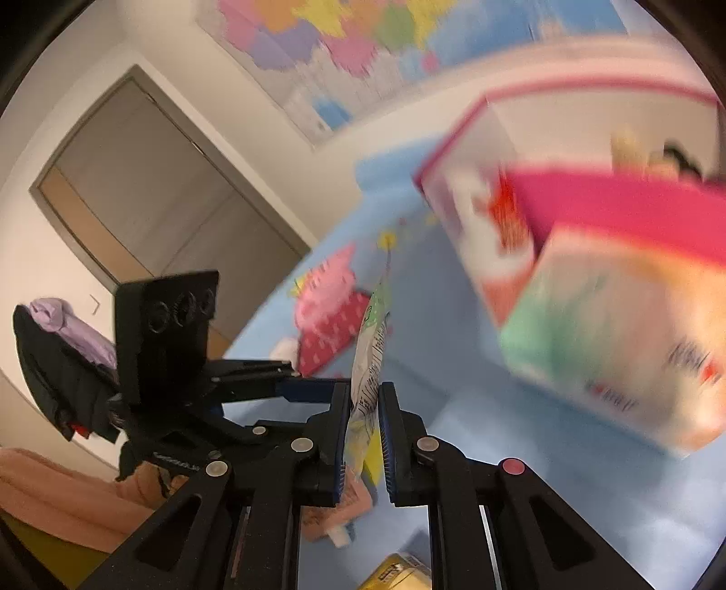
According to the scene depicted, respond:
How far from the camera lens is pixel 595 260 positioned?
4.05 inches

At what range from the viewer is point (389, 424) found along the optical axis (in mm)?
89

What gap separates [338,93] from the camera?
415 mm

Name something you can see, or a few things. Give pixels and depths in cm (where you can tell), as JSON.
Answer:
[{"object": "pink box", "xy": [635, 204]}, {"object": "flat green-and-white plastic packet", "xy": [370, 349], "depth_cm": 11.6}]

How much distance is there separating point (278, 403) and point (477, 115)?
0.376 m

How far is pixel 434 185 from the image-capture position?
12.5 cm

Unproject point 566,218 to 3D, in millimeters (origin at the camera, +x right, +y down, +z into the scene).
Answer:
(117, -59, 124)

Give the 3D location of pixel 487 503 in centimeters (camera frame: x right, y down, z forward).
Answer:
(3.6, 5.5, 6.4)

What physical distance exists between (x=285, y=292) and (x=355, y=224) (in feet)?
0.552

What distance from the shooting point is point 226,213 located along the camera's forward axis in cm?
121.4

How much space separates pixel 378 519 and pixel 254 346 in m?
0.333

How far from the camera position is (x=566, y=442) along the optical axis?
11.0 centimetres

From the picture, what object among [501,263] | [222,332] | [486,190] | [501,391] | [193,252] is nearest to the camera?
[486,190]

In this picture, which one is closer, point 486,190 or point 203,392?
point 486,190

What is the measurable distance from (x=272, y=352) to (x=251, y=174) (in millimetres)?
1242

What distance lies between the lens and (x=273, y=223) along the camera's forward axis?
53.19 inches

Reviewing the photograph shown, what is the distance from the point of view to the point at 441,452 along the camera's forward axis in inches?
2.94
